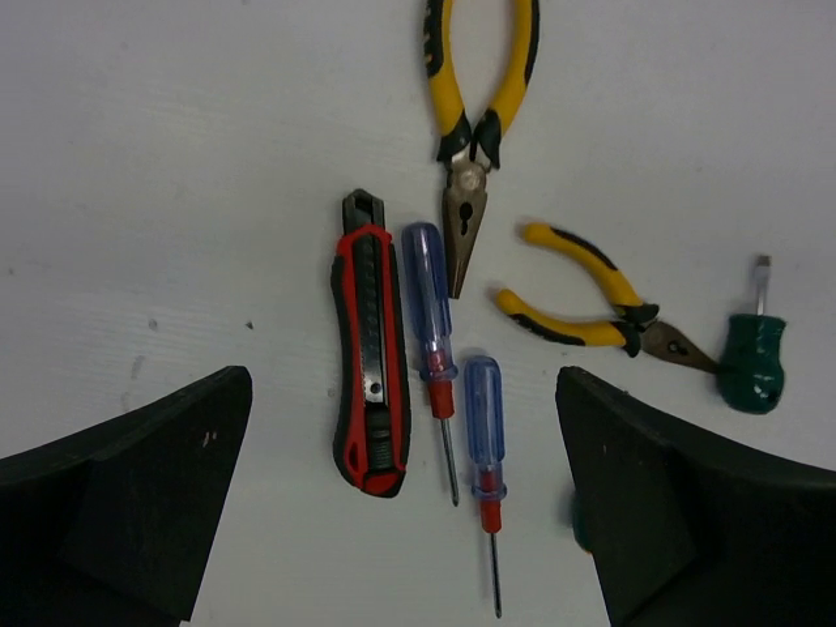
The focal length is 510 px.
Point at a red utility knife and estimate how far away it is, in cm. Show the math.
Location: (369, 354)
Opposite edges: (368, 193), (373, 495)
Span in the image = √((373 - 368)² + (495 - 193)²) = 302 px
Real span ≈ 15.3 cm
Depth = focal length × real span / span in the image = 510 × 15.3 / 302 = 25.8 cm
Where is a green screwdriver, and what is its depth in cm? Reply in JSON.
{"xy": [754, 367], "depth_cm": 29.7}
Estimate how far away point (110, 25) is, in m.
0.21
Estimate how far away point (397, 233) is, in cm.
25.6
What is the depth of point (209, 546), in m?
0.12
